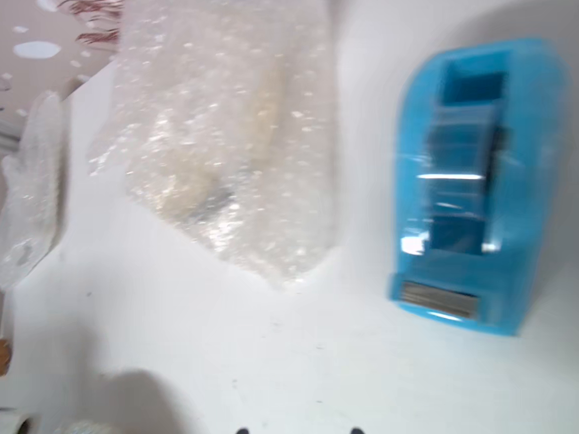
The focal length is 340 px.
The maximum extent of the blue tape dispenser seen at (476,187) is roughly 93 millimeters.
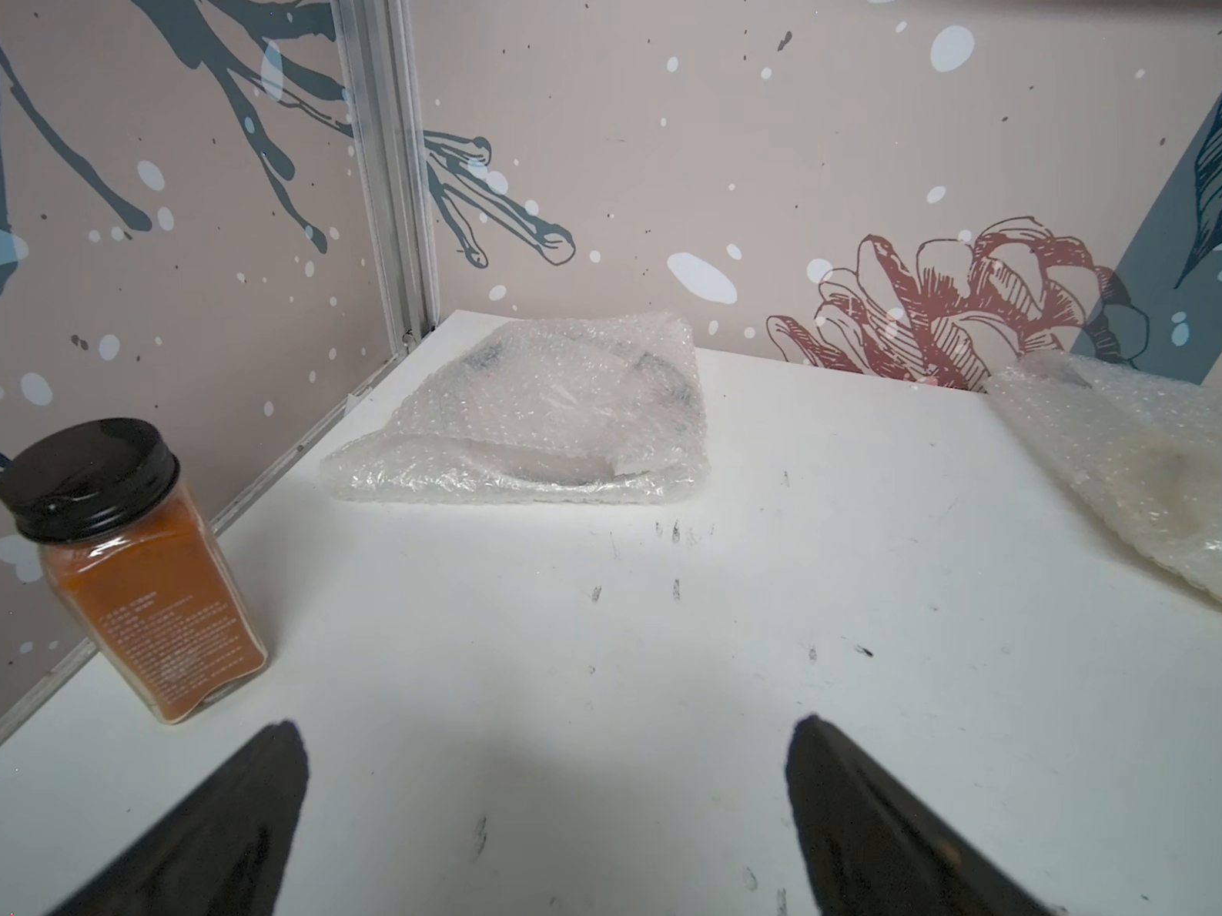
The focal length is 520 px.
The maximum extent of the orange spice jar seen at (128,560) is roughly 110 millimeters.
